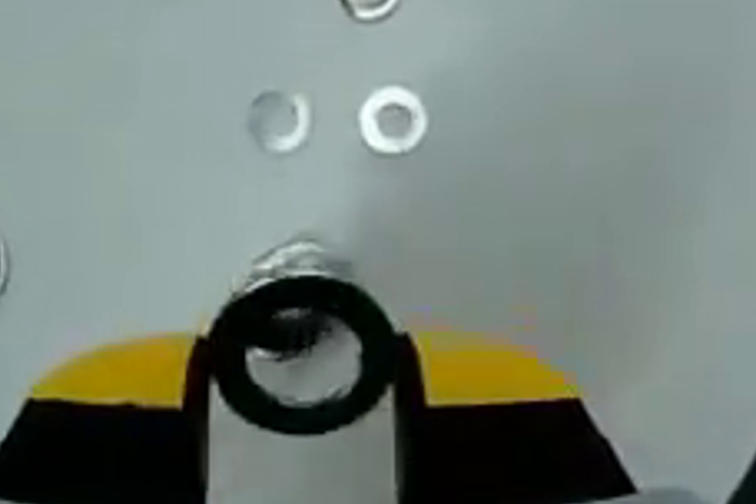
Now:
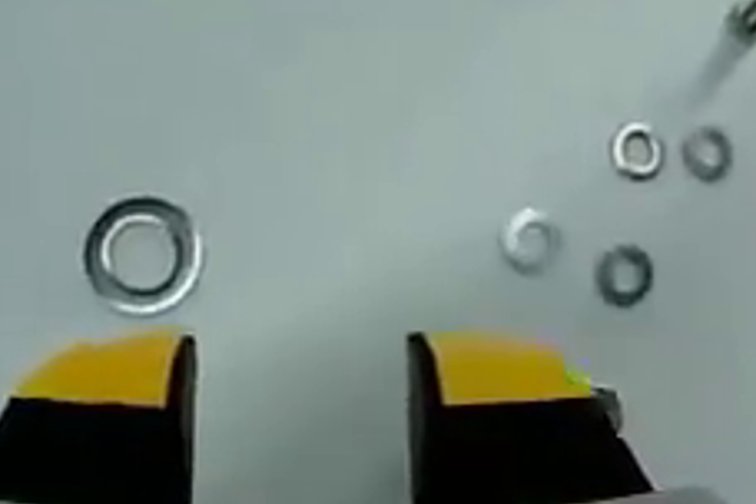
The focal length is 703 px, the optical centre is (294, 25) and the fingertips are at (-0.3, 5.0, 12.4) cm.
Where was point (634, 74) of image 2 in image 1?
out of view
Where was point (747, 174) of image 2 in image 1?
out of view
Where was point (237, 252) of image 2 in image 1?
[29, 230]
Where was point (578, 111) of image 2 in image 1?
out of view
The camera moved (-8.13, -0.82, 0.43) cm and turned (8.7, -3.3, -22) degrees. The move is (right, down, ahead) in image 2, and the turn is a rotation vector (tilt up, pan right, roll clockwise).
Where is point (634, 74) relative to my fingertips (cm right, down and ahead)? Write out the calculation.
Same point in image 1: out of view, so can't triangulate
Depth ~ 22.2 cm
Right of the camera ~ 11.8 cm
Down from the camera ~ 1.7 cm
Offset = (right, down, depth) - fingertips = (11.8, 1.7, 22.2) - (-0.3, 5.0, 12.4) = (12.1, -3.3, 9.8) cm
Between the fingers? no
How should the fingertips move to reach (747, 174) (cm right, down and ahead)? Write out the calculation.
Same point in image 1: out of view, so can't triangulate
Depth ~ 20.3 cm
Right of the camera ~ 15.7 cm
Down from the camera ~ 5.1 cm
Offset = (right, down, depth) - fingertips = (15.7, 5.1, 20.3) - (-0.3, 5.0, 12.4) = (16.0, 0.1, 7.9) cm
Between the fingers? no
